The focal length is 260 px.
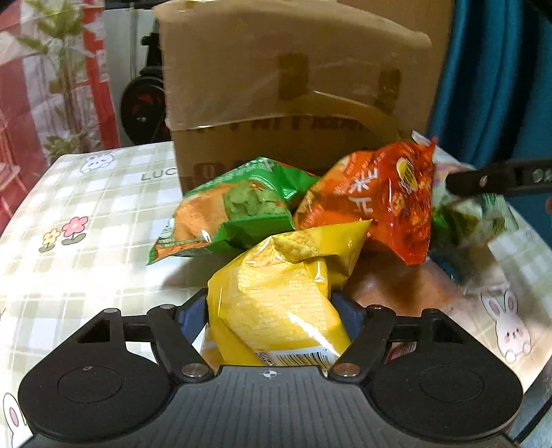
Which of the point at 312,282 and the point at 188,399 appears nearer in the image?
the point at 188,399

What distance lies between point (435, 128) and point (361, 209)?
635mm

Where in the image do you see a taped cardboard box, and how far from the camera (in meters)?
(293, 86), 0.218 meters

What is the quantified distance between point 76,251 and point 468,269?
0.435m

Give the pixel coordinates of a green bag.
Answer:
(228, 210)

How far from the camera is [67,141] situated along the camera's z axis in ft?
2.275

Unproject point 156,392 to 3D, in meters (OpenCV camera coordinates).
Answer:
(-0.028, 0.038, 0.048)

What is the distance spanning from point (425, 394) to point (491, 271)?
0.924ft

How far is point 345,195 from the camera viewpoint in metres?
0.167

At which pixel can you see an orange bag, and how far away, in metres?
[380, 207], 0.156 metres

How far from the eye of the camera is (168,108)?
21.2 cm

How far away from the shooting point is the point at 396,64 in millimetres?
207

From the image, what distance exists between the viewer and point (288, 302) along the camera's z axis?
0.362 feet

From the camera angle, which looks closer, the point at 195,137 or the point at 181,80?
the point at 181,80

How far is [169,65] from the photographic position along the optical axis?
0.184 metres

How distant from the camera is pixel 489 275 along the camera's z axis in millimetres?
216

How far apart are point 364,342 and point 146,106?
138.1 centimetres

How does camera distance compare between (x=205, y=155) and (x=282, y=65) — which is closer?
(x=282, y=65)

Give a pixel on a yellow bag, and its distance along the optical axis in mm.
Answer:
(276,296), 112 mm

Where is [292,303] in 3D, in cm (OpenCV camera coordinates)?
(0.8, 3.1, 11.0)

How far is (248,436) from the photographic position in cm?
3.9
